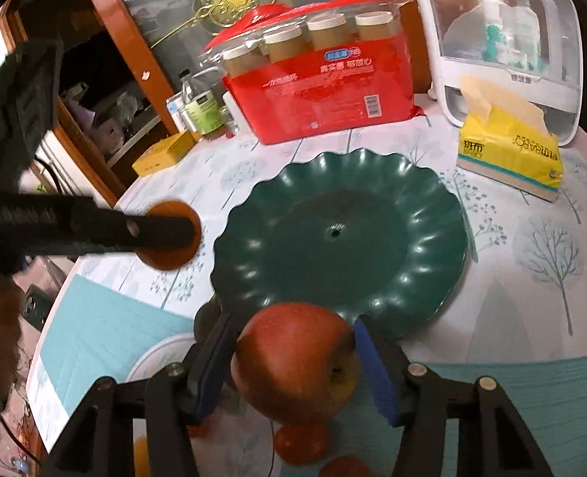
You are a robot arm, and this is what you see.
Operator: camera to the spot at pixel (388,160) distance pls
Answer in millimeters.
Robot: 263 millimeters.
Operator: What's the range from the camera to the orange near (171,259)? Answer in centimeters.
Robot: 13.4 centimeters.
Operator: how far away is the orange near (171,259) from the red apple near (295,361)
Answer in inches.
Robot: 3.5 inches.
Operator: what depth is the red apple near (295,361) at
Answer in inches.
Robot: 3.7 inches.
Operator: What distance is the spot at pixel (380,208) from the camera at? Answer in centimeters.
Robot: 24.6 centimeters.
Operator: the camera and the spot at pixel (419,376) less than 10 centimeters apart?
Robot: Yep.
